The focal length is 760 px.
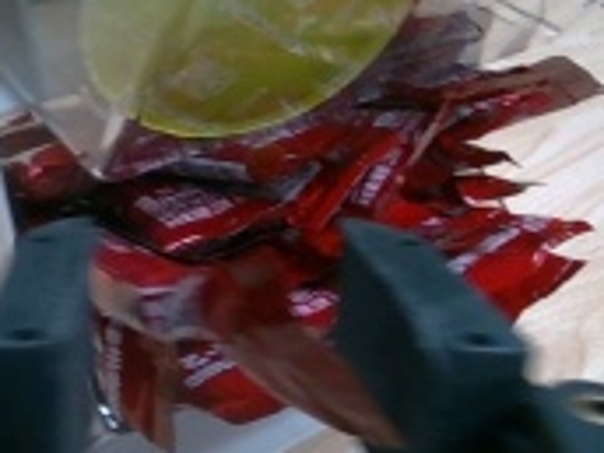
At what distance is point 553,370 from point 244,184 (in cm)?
18.3

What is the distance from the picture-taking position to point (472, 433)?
80mm

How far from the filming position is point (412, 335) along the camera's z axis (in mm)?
83

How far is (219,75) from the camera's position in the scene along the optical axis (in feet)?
0.409

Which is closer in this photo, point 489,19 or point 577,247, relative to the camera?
point 489,19

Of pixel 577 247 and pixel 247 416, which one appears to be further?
pixel 577 247

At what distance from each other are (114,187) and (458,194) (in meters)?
0.086

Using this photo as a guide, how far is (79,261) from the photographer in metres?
0.090

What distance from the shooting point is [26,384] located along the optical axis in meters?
0.071

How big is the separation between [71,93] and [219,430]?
0.486ft

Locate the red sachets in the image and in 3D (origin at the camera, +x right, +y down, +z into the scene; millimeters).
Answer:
[307, 222], at (0, -1, 148)

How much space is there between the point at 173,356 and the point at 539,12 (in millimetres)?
100

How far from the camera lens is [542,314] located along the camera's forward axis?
316mm

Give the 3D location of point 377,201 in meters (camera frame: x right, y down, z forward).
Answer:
(0.014, -0.005, 0.155)

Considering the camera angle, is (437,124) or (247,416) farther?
(437,124)

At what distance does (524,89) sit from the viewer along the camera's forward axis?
0.180 m

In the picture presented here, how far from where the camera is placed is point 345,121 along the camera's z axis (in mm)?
151

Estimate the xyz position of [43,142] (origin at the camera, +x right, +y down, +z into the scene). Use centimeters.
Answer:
(-5.0, -1.6, 14.2)
